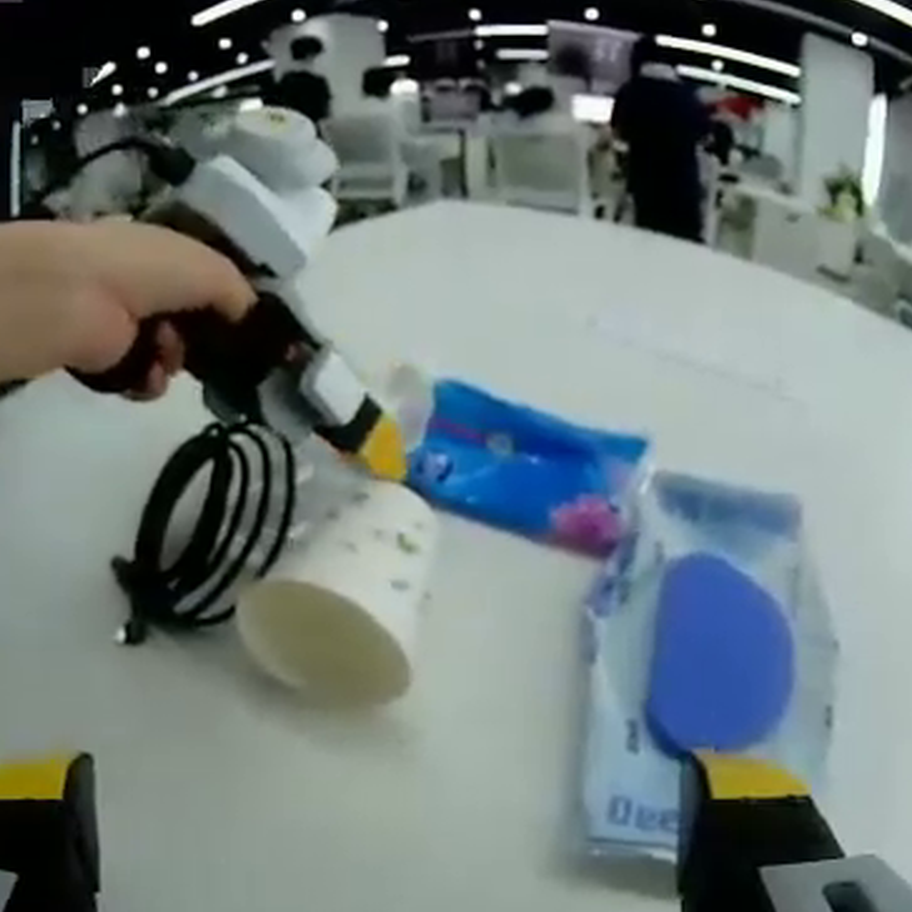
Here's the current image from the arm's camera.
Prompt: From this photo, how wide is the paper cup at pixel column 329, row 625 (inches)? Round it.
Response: 2 inches

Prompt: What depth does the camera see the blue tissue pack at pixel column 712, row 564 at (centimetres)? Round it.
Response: 23 centimetres

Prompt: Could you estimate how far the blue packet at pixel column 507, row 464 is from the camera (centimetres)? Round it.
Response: 29 centimetres

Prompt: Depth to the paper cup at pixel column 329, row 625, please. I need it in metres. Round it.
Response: 0.18 metres

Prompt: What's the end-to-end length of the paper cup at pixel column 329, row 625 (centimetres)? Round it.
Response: 8 centimetres

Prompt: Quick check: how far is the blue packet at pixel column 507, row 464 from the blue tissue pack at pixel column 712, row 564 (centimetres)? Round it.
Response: 13 centimetres

